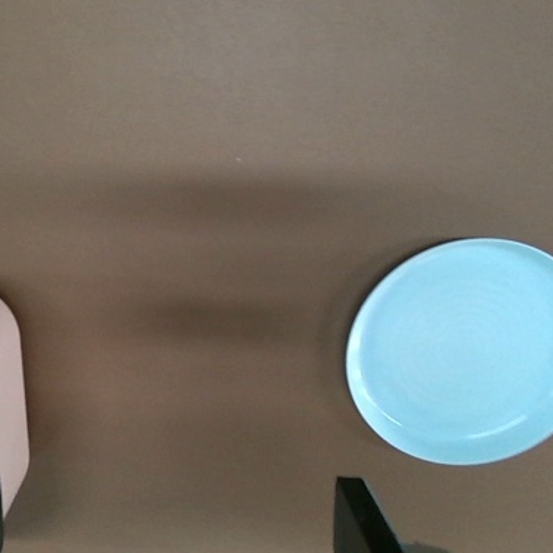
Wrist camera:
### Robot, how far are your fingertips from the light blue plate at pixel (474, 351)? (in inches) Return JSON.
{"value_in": 13.8}

